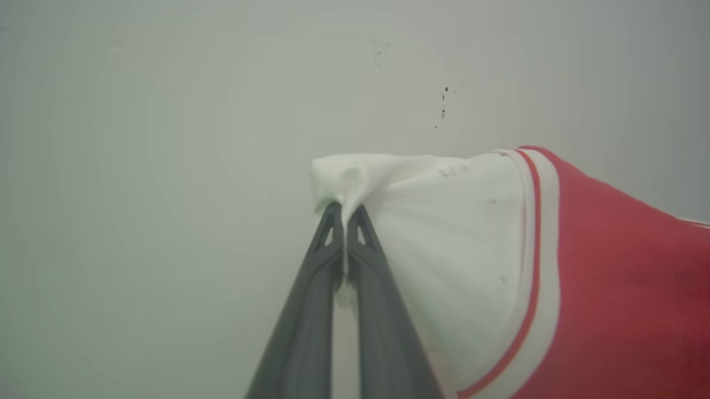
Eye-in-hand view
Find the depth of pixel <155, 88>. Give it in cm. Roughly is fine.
34 cm
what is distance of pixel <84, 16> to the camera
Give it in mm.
311 mm
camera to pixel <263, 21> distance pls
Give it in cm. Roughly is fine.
35 cm
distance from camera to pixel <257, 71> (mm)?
362 mm
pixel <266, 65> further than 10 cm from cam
yes
